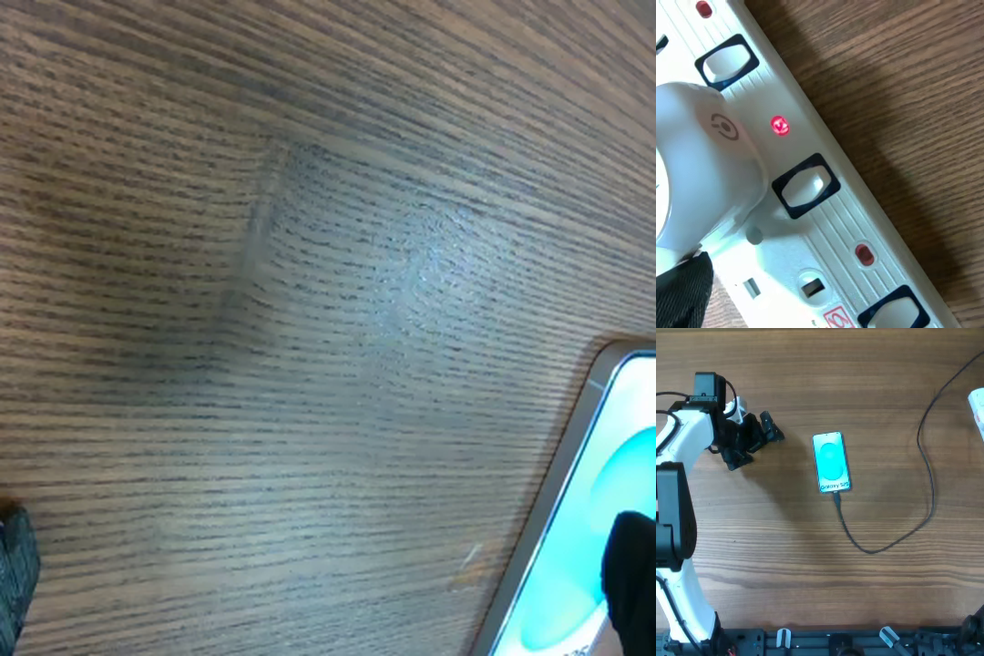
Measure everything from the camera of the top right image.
### quick check: the white plug at <684, 173> left or right of the tool tip
Options: right | left
left

### Please report the left/right offset of the red light at <780, 127> from the gripper.
Options: right 2.6 cm | left 2.6 cm
left 2.6 cm

### Where is the red light at <780, 127> vertically relative to where my hand is pointing, in the wrist camera image?
Options: down 3.9 cm | up 3.9 cm
up 3.9 cm

### How far to go forward till I'm level with the red light at <780, 127>?
Options: 2.8 cm | 4.5 cm
2.8 cm

